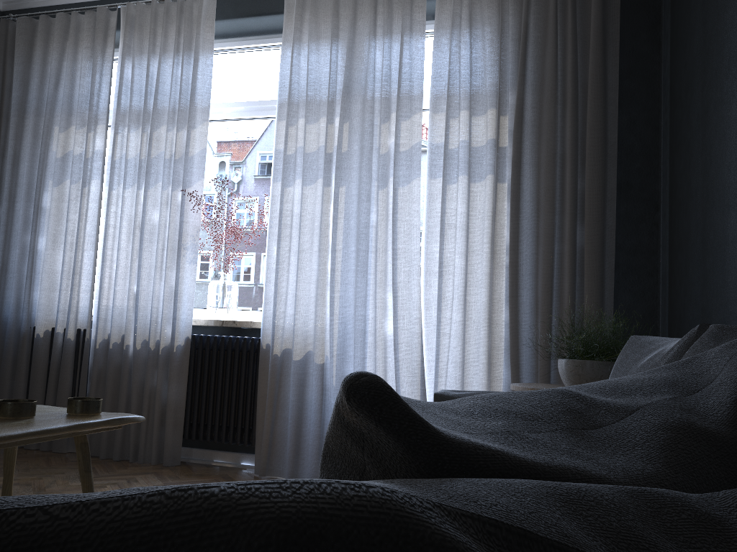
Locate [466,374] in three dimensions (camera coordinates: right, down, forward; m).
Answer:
(0.49, 0.44, 3.16)

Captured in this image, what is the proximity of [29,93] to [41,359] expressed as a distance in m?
1.75

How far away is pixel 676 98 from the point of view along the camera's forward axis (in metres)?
2.89

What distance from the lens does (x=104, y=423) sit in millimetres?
1330

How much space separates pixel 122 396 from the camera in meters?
3.66

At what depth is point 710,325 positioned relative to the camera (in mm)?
1014

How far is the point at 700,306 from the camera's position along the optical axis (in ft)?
7.68

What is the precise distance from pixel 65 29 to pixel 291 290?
2.36 meters

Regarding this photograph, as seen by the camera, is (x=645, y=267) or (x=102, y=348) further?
(x=102, y=348)

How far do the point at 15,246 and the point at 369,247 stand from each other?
236 centimetres

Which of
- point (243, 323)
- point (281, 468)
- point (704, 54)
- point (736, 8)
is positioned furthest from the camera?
point (243, 323)

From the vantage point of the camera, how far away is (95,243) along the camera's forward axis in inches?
153

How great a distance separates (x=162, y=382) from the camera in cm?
362

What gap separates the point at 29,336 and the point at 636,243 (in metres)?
3.58

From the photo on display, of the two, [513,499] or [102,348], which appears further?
[102,348]

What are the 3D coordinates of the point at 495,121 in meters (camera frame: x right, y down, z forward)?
(0.66, -0.86, 3.30)

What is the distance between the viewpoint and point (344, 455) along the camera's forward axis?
45 centimetres

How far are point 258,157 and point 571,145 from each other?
1.95 metres

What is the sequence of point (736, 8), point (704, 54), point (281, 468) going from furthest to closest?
point (281, 468)
point (704, 54)
point (736, 8)

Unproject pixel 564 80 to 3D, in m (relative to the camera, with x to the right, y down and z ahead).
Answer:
(0.99, -1.04, 3.22)

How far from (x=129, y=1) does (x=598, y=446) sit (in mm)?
4588

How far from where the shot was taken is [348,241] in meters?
3.43

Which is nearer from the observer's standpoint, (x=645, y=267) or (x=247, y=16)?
(x=645, y=267)
